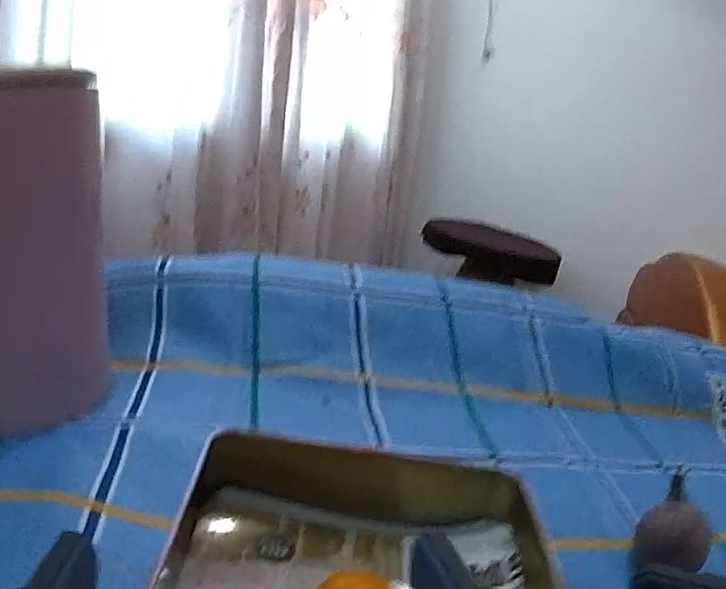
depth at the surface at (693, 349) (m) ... 0.48
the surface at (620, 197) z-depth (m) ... 2.36
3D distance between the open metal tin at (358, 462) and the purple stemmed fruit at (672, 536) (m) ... 0.18
